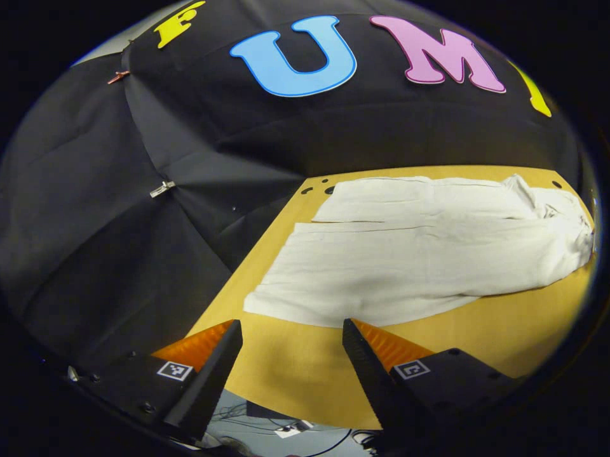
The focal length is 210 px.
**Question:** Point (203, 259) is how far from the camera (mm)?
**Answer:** Around 813 mm

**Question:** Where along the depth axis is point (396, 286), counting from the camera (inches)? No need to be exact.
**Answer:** Around 11 in

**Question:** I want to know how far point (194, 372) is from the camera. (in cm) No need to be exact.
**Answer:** Around 6 cm

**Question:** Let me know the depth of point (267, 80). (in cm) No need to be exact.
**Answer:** Around 43 cm

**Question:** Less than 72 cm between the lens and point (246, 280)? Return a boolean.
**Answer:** True

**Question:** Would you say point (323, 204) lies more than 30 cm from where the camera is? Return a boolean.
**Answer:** True

